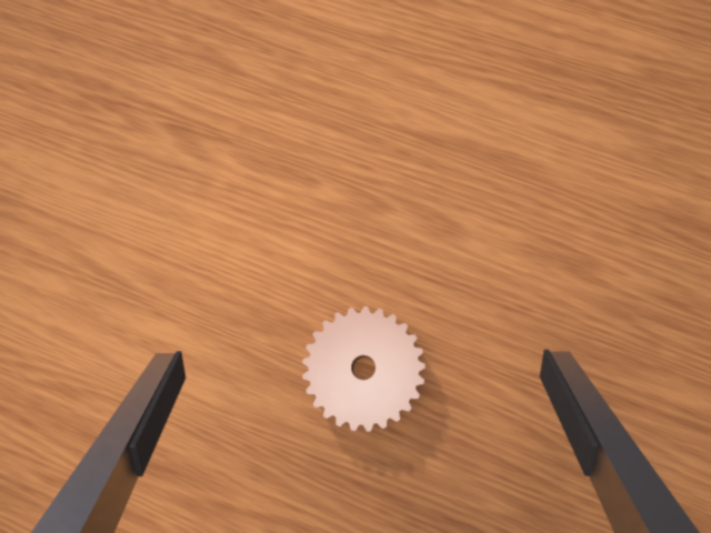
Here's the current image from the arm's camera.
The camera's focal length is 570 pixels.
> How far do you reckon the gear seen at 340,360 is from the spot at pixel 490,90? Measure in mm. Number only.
135
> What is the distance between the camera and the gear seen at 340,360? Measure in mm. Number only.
212
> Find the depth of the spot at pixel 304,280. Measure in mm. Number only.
236
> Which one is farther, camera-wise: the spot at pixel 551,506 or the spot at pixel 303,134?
spot at pixel 303,134
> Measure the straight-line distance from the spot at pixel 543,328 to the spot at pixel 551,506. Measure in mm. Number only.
67
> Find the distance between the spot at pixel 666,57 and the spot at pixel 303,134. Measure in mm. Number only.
162
